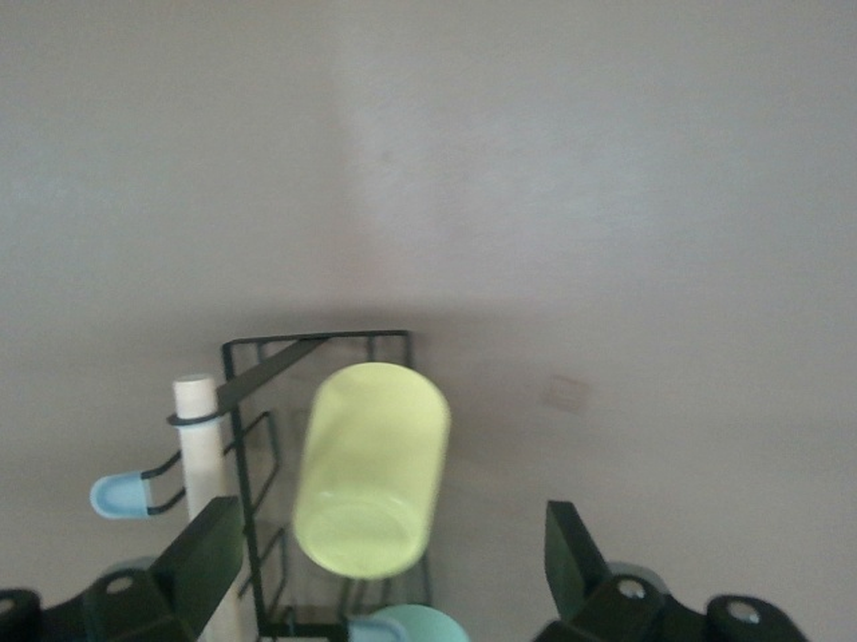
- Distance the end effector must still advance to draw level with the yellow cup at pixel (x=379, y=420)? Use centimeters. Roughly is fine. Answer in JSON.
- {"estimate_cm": 9}
